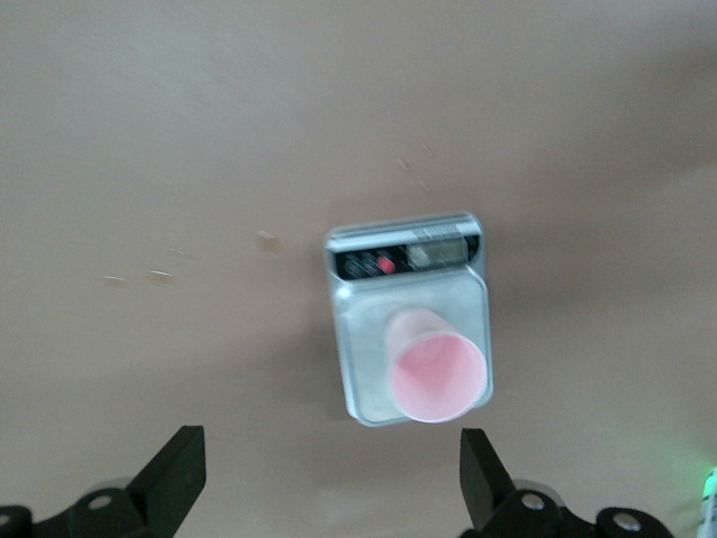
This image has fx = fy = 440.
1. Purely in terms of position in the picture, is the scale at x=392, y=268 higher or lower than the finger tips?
The scale at x=392, y=268 is higher in the picture.
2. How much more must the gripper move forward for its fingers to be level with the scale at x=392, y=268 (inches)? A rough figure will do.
The scale at x=392, y=268 is 10 inches ahead.
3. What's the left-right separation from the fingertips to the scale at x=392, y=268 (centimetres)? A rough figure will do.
Best guess: 4 centimetres right.
